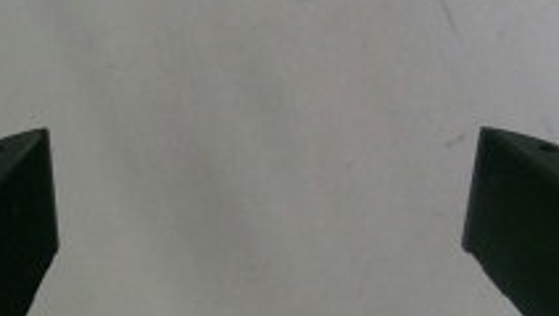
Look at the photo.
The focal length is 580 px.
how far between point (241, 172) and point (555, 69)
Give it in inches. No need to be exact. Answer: 4in.
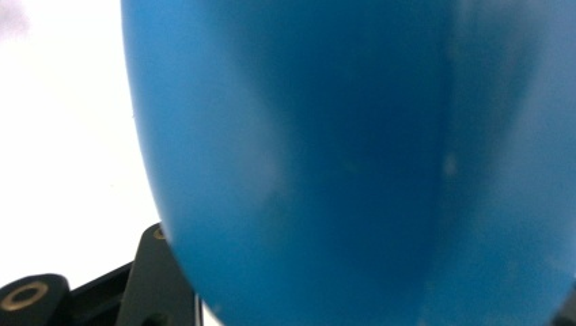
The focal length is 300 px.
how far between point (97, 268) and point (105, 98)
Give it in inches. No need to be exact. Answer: 5in.
